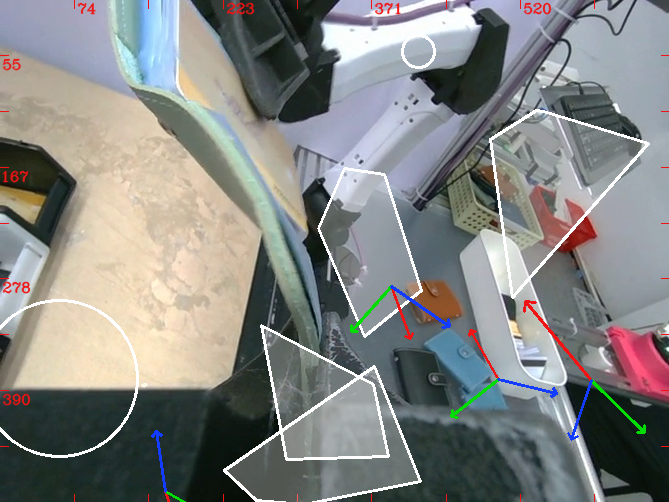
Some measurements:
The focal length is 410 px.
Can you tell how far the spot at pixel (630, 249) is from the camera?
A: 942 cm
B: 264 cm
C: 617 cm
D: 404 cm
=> B
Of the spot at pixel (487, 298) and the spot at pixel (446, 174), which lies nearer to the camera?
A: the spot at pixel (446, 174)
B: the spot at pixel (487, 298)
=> B
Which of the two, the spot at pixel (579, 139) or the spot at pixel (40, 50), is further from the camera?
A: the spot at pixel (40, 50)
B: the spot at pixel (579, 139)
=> A
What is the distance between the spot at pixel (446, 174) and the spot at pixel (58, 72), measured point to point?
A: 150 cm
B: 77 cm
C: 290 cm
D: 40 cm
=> B
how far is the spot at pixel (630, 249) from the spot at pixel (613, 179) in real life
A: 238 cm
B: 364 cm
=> A
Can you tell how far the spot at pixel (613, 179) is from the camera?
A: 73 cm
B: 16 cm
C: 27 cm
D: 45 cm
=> A
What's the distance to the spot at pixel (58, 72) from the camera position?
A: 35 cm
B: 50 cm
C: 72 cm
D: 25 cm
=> C
